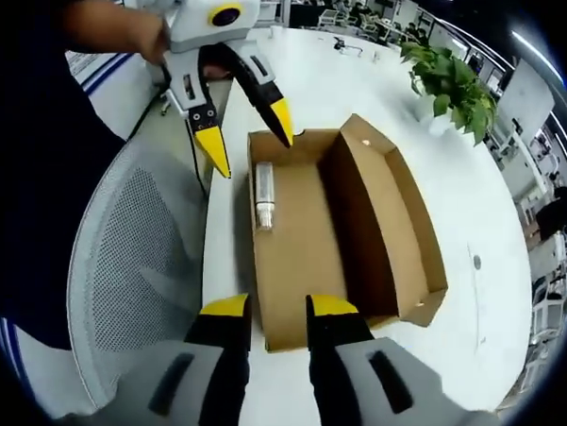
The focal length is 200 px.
The scene depth at the surface at (x=307, y=75) is 0.571 m.
In the depth comparison of the surface at (x=292, y=286) and the surface at (x=388, y=281), the closer one is the surface at (x=388, y=281).
Seen from the camera, the surface at (x=304, y=124) lies at a depth of 0.435 m.
Depth comparison of the surface at (x=372, y=77) and the surface at (x=387, y=326): the farther is the surface at (x=372, y=77).
